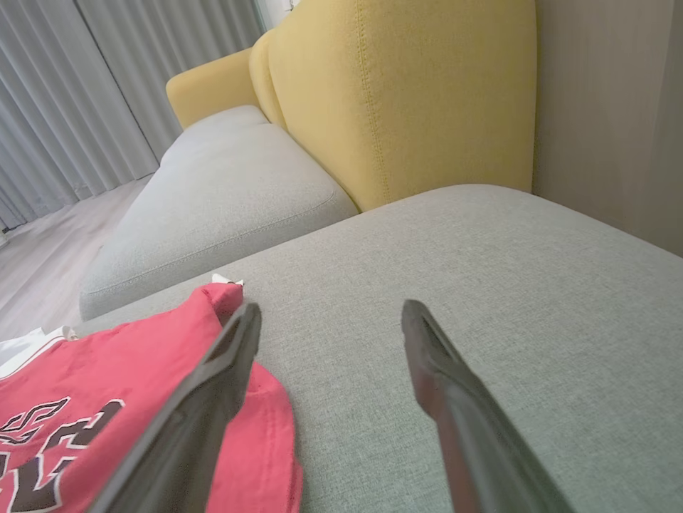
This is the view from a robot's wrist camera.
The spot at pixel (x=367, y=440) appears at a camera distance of 20.3 centimeters.
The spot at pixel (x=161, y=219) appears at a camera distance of 74.0 centimeters.
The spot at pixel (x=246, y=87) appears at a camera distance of 264.6 centimeters.
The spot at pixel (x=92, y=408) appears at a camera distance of 26.1 centimeters.
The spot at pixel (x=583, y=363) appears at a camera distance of 21.6 centimeters.
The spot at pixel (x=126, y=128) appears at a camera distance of 334.2 centimeters.
